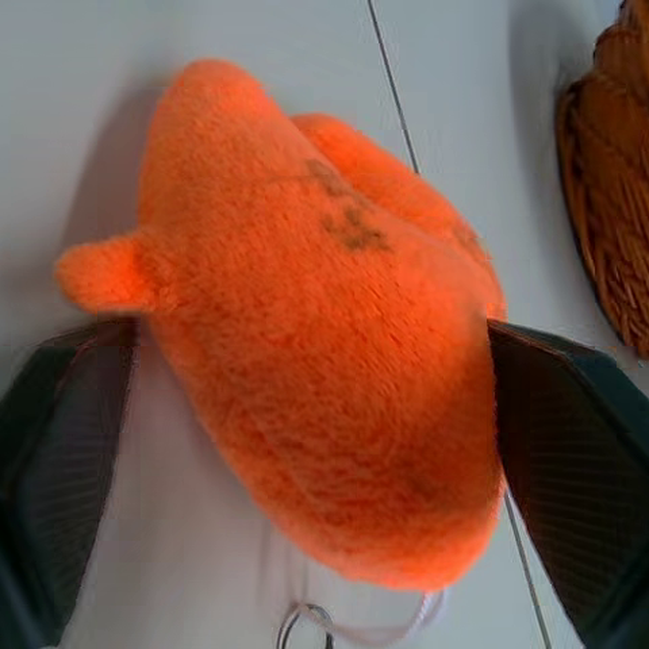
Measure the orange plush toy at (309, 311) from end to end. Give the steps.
Actual size ≈ 8.8 cm
Edges: (148, 149), (499, 501)
Size in pixels = √((499 - 148)² + (501 - 149)²) = 497 px
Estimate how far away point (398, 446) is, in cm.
7.9
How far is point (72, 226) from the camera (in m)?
0.11
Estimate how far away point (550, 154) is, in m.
0.28
